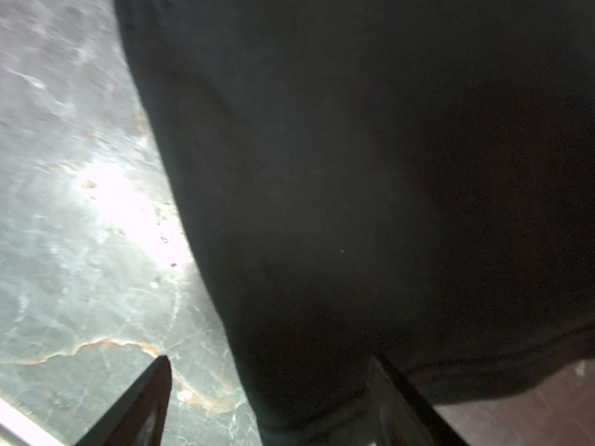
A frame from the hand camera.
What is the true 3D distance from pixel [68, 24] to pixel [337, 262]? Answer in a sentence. Pixel [337, 262] lies at a distance from pixel [68, 24] of about 133 mm.
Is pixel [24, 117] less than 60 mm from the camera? No.
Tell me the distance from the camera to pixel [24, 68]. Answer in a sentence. Judging by eye, pixel [24, 68] is 90 mm from the camera.
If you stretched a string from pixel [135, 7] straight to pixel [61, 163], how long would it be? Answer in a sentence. As the crow flies, pixel [135, 7] to pixel [61, 163] is 62 mm.
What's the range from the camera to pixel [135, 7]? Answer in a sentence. The range from the camera to pixel [135, 7] is 91 mm.
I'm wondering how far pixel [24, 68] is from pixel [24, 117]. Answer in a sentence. A straight line from pixel [24, 117] to pixel [24, 68] would be 17 mm long.
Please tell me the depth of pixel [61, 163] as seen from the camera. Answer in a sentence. The distance from the camera to pixel [61, 163] is 97 mm.
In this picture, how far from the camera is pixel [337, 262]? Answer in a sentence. Pixel [337, 262] lies at roughly 118 mm from the camera.
